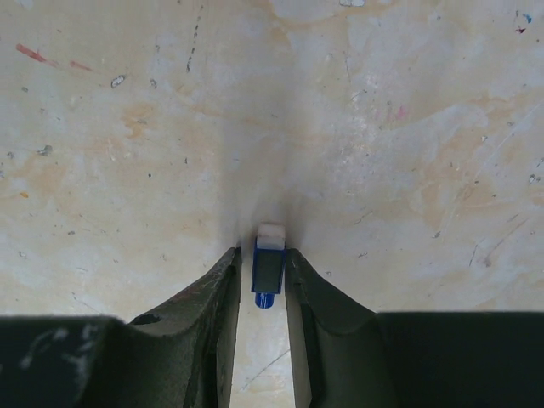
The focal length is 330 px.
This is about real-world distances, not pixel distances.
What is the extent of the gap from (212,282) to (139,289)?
7.8 cm

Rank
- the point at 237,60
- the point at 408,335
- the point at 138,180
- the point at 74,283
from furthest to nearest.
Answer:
the point at 74,283 → the point at 138,180 → the point at 237,60 → the point at 408,335

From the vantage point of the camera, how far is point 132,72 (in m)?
0.118

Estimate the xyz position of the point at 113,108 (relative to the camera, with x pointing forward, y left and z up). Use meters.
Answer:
(0.123, 0.059, 0.037)

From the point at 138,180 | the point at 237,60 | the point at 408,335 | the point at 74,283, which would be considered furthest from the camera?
the point at 74,283

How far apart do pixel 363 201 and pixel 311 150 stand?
0.032m

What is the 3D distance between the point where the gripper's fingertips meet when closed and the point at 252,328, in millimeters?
49

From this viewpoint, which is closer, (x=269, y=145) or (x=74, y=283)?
(x=269, y=145)

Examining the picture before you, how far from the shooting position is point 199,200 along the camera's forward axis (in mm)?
140

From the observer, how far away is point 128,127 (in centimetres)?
12.7

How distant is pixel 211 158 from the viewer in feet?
0.432

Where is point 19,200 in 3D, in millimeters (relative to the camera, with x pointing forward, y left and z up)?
(140, 107, 3)

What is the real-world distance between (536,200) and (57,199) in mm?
203

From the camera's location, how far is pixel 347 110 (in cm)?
12.3

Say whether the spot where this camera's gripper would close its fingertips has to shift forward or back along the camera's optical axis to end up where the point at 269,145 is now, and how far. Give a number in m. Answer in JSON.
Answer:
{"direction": "back", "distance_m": 0.020}

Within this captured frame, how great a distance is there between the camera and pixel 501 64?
116mm

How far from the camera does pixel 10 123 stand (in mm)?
126

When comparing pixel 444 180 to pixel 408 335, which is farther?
pixel 444 180

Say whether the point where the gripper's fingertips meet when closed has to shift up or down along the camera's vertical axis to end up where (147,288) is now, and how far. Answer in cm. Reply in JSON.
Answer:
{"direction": "down", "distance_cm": 1.9}

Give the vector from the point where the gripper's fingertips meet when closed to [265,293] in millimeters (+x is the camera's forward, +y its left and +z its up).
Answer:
(2, -1, -19)

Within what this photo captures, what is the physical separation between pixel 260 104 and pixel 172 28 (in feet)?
0.127

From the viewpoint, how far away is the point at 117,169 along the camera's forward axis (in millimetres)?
134

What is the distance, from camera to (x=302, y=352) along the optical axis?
0.077m

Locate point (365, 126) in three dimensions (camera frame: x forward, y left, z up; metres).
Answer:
(0.126, -0.036, 0.030)

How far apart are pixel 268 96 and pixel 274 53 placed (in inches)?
0.57

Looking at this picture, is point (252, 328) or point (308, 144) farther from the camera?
point (252, 328)

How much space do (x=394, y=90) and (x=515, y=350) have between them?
106 mm
